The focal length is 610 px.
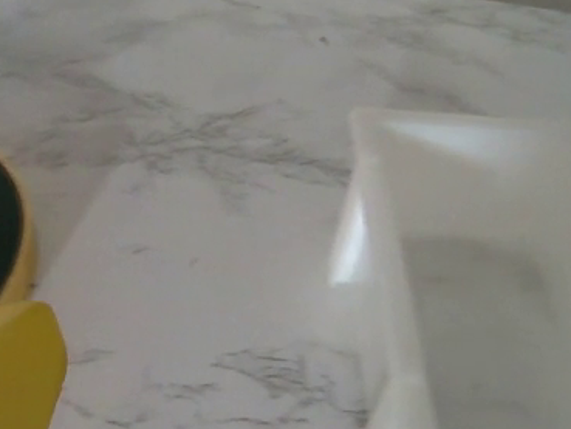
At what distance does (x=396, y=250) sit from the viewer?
21.0 cm

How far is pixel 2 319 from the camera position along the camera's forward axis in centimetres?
9.2

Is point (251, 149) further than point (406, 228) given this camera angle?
Yes

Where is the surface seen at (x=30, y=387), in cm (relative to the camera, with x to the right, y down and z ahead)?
(-3.7, 2.5, 9.7)

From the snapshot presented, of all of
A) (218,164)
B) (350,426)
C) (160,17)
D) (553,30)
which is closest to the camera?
(350,426)

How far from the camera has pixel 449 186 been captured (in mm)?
283

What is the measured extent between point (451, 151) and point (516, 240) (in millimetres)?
82

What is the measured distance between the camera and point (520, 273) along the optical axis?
0.302 metres

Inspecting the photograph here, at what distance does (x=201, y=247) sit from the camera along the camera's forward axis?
297mm

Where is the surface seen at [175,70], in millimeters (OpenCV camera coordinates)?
(-67, -89, 377)

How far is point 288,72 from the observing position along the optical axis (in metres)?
0.388

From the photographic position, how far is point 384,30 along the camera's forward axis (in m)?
0.433

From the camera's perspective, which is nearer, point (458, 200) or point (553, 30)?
point (458, 200)

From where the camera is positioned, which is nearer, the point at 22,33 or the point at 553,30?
the point at 22,33

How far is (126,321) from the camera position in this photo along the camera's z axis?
270 mm

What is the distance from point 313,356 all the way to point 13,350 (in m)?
0.188

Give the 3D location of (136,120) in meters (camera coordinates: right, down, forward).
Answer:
(-0.082, -0.053, 0.346)

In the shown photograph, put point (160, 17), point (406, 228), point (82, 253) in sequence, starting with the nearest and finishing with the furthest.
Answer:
point (82, 253)
point (406, 228)
point (160, 17)

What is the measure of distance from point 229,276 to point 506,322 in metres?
0.132

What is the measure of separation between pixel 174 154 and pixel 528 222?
191mm

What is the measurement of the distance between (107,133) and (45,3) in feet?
0.432

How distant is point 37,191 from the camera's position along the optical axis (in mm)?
308
